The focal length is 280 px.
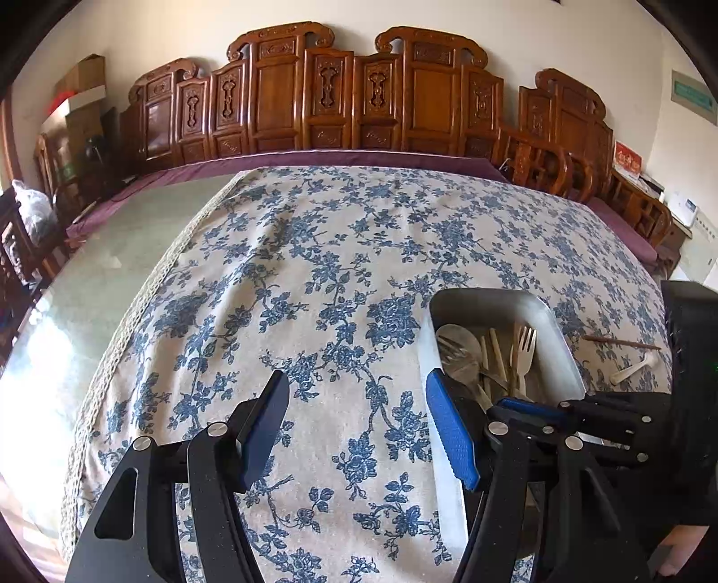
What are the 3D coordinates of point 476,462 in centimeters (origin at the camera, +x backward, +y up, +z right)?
(-6.6, -4.6, 3.5)

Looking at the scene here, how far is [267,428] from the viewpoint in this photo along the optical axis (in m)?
0.09

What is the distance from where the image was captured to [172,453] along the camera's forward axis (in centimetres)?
6.5

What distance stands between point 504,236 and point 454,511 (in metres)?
0.40

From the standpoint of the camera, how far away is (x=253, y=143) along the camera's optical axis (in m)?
1.07

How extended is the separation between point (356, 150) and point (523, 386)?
112.3 cm

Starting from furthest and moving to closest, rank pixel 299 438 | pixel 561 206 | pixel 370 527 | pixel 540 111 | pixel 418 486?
1. pixel 540 111
2. pixel 561 206
3. pixel 299 438
4. pixel 418 486
5. pixel 370 527

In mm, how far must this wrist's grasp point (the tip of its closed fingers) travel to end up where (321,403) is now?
92

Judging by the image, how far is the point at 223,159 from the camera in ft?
3.47

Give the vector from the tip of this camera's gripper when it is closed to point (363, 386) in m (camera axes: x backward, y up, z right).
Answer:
(-0.088, -0.031, 0.004)

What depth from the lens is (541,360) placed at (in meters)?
0.21

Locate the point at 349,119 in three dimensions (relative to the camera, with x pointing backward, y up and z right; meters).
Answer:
(-1.015, 0.817, -0.041)

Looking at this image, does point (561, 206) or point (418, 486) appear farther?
point (561, 206)

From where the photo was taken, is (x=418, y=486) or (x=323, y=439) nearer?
(x=418, y=486)

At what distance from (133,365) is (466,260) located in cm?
41.4

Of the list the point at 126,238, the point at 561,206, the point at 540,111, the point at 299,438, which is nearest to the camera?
the point at 299,438

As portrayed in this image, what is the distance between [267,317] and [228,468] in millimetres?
211

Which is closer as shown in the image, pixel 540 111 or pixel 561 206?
pixel 561 206

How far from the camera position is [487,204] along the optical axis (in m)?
0.48

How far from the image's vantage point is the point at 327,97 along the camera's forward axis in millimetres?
958

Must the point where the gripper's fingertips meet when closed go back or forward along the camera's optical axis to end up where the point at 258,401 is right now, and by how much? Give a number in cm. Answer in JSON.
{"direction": "back", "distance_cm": 3.7}

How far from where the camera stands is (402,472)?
0.17 metres

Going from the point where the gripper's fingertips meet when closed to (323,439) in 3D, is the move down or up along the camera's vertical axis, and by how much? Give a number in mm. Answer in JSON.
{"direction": "down", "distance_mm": 65}

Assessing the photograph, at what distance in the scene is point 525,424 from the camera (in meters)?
0.13

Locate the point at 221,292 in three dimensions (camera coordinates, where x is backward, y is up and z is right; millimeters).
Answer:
(-287, 14, -157)

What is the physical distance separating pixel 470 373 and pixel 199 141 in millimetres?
1511

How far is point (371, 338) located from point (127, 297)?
1.091 ft
